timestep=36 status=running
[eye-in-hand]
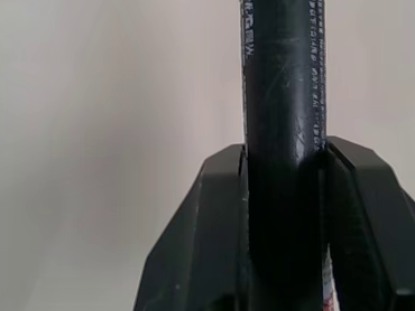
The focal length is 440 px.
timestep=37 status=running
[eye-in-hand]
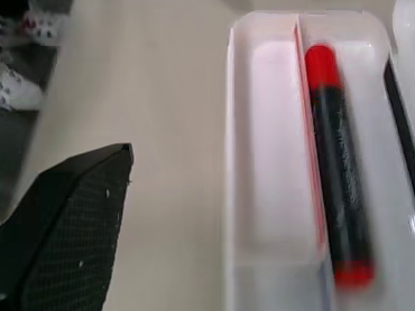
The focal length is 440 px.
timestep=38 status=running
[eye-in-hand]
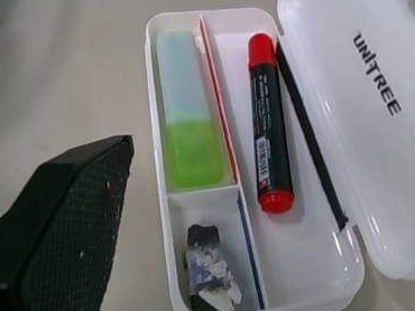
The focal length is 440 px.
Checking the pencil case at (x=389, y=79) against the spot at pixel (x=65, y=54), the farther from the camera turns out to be the spot at pixel (x=65, y=54).
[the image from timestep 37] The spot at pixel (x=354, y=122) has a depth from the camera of 8.8 in.
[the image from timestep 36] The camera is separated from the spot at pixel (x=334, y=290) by 3.3 in.
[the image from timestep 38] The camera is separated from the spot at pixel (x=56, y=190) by 2.9 in.
